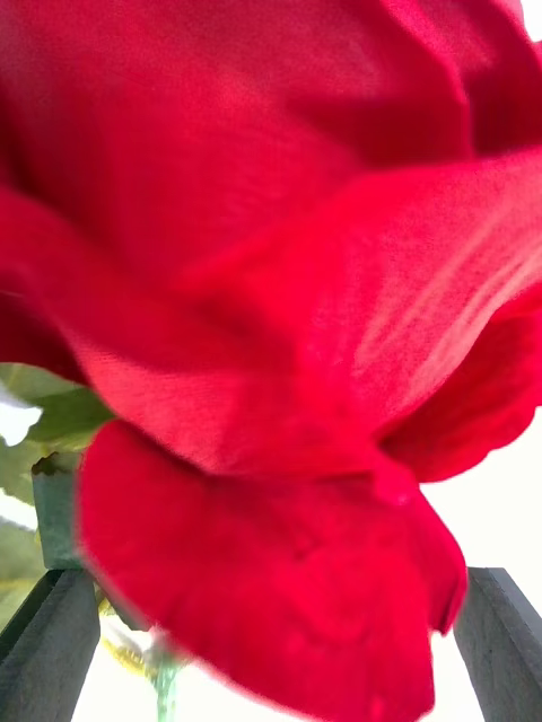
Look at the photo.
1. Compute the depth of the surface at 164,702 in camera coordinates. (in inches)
About 4.7 in from the camera.
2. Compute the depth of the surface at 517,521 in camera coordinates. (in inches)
About 4.2 in from the camera.
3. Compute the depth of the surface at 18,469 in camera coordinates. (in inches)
About 4.0 in from the camera.
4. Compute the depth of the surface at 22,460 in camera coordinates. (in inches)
About 3.9 in from the camera.
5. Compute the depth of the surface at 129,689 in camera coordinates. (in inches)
About 4.7 in from the camera.
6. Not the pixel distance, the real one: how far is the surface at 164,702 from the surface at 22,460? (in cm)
Roughly 7.9 cm in a straight line.
